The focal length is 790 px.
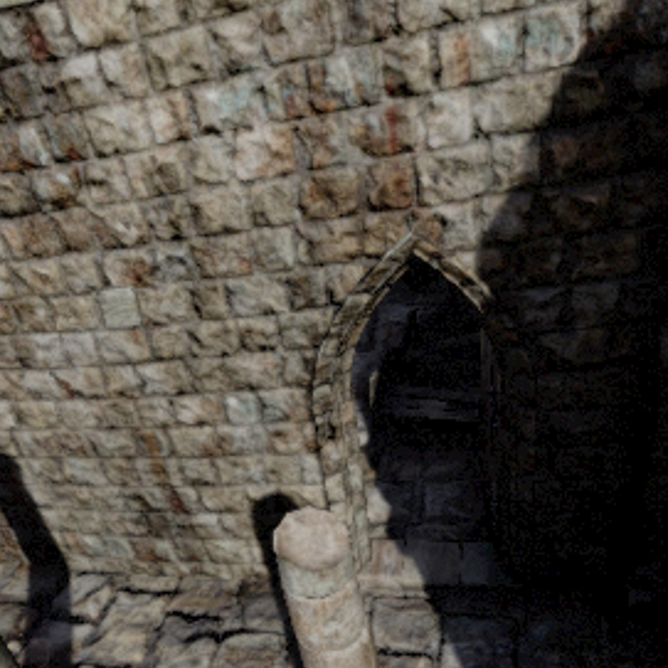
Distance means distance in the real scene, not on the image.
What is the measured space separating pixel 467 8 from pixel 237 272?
9.24 ft

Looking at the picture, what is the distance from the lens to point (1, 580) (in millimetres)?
9992

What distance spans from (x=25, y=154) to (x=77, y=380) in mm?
2420

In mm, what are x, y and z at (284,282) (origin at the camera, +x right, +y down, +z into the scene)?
(-484, -426, 7388)

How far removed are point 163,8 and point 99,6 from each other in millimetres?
539

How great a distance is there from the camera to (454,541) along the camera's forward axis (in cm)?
936

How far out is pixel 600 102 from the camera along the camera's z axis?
6193mm

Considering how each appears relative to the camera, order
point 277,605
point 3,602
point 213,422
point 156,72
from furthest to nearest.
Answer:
1. point 3,602
2. point 277,605
3. point 213,422
4. point 156,72

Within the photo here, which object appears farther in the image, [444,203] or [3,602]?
[3,602]

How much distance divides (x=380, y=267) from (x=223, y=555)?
4362 mm

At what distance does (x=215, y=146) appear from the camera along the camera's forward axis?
22.6ft

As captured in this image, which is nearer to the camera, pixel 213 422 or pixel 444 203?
pixel 444 203

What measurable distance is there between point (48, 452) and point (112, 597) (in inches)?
83.3

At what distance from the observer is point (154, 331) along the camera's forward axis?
7907 mm

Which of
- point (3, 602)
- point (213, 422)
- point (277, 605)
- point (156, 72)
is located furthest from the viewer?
point (3, 602)

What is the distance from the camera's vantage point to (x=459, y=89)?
20.8ft

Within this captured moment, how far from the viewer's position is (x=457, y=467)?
1067 centimetres

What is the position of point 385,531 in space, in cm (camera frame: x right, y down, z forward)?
(63, 254, 984)

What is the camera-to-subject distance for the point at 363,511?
8.85m

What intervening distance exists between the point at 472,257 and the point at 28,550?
7128 millimetres

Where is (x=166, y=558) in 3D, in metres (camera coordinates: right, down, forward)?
(-2.14, 2.87, 9.55)

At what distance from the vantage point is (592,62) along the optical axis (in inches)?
240
